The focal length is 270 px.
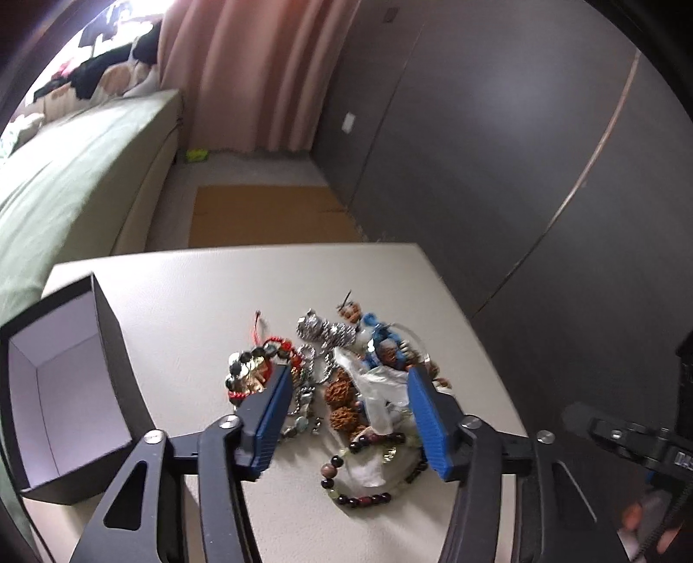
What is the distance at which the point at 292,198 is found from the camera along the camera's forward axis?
1.115 m

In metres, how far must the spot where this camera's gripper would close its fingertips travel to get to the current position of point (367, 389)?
0.016

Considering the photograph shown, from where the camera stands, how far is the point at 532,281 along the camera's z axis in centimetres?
46.4

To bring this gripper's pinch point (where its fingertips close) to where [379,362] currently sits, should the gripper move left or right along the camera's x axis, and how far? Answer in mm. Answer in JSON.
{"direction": "right", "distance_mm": 21}

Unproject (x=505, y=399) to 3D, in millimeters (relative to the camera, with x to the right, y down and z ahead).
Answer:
(147, 93, 206)

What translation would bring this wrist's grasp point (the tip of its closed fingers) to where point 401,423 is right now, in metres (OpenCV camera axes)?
(0.031, 0.037, 0.011)

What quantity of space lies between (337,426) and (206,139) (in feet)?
5.022

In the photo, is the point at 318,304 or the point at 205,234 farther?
the point at 205,234

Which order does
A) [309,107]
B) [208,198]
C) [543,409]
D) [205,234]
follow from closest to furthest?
[543,409] < [205,234] < [208,198] < [309,107]

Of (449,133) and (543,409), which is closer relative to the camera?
(543,409)

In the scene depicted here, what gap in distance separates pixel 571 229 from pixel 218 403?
0.592 metres

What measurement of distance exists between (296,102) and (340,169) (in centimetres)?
49.4

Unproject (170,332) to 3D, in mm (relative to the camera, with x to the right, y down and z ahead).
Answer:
(-130, 24, 164)

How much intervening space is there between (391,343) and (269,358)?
0.283 feet

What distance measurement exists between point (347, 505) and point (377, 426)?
58mm

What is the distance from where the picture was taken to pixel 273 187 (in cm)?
113.0

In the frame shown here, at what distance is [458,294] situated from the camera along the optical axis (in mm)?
660

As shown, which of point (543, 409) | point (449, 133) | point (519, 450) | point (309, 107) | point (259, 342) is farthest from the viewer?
point (309, 107)

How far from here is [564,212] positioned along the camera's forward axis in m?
0.372

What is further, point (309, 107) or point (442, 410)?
point (309, 107)

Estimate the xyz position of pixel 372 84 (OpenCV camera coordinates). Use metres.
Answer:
(0.100, -0.886, 0.826)

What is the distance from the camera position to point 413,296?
0.259 meters

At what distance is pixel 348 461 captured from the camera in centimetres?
14.0

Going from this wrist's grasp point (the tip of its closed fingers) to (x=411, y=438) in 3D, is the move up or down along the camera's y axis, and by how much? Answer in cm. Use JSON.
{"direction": "down", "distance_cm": 5.0}

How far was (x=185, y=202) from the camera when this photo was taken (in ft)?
2.975

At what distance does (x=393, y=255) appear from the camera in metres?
0.292

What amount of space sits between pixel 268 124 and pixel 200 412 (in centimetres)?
147.6
